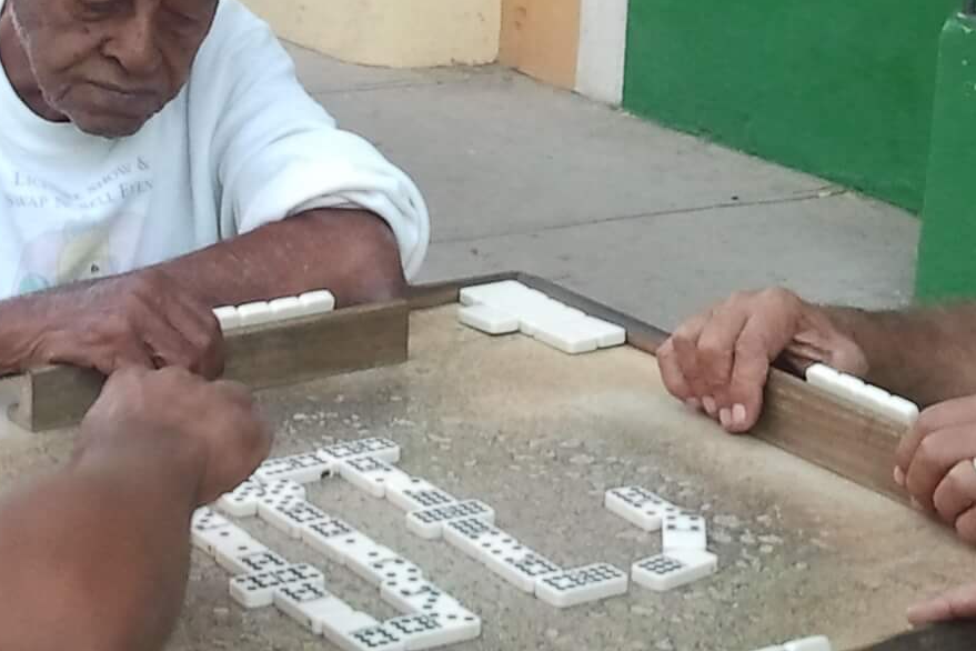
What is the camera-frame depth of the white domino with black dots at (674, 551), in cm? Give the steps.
Opposite edges: (631, 486), (665, 591)
Real span across the view ≈ 8.7 cm
Apparent span = √((665 − 631)² + (591 − 486)²) = 110 px
Focal length ≈ 2650 px
Distance from the camera = focal length × real span ÷ apparent span = 2650 × 8.7 ÷ 110 = 209.6 cm
